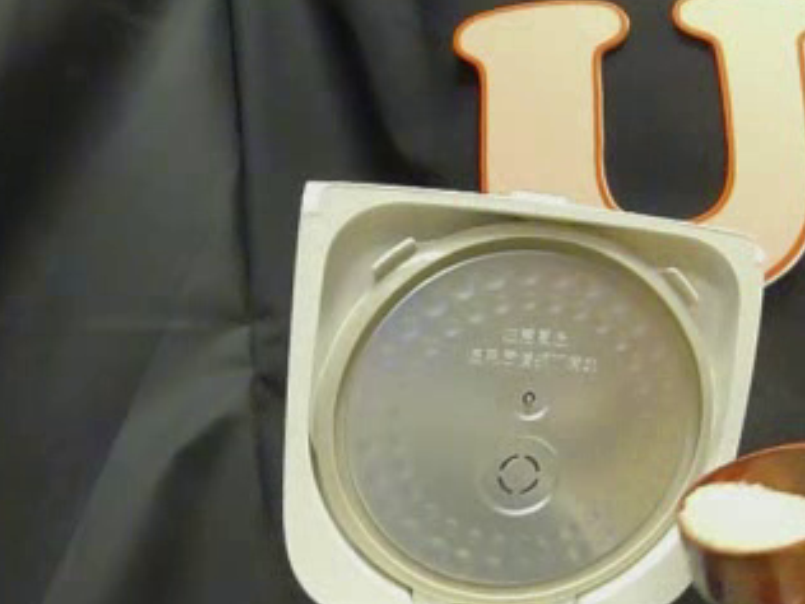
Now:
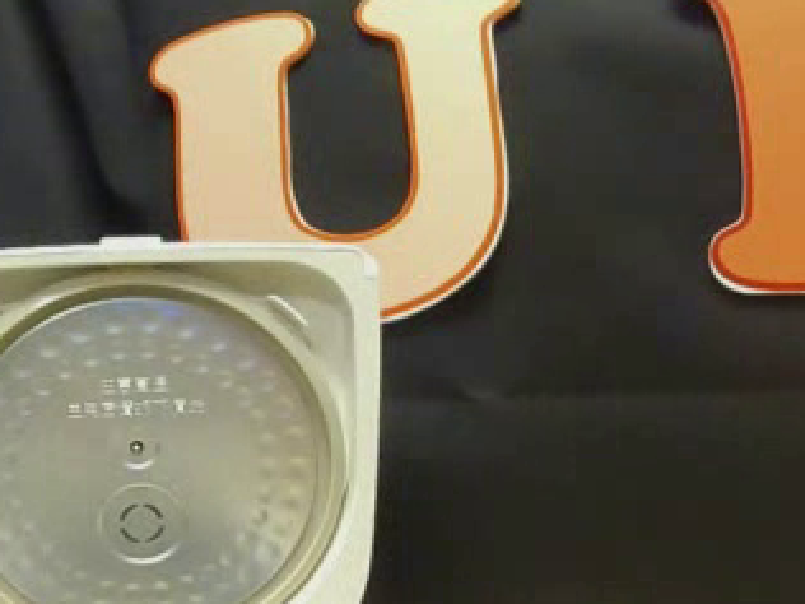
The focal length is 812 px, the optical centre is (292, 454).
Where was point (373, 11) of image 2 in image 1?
[690, 11]
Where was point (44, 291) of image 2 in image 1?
[462, 234]
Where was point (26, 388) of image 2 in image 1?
[434, 328]
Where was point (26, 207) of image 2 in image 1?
[305, 161]
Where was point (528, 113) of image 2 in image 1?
out of view
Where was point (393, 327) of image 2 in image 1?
hidden
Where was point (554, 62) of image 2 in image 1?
out of view
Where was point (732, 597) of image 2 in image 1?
out of view
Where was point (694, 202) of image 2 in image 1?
out of view
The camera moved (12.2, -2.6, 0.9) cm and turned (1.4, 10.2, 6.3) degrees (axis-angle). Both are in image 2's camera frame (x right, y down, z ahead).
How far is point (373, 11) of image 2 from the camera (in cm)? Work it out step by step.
In image 1: (690, 11)
Lens distortion: too large to triangulate
Depth ~ 58.3 cm
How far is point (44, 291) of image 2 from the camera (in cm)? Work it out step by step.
In image 1: (462, 234)
Lens distortion: too large to triangulate
Depth ~ 37.0 cm
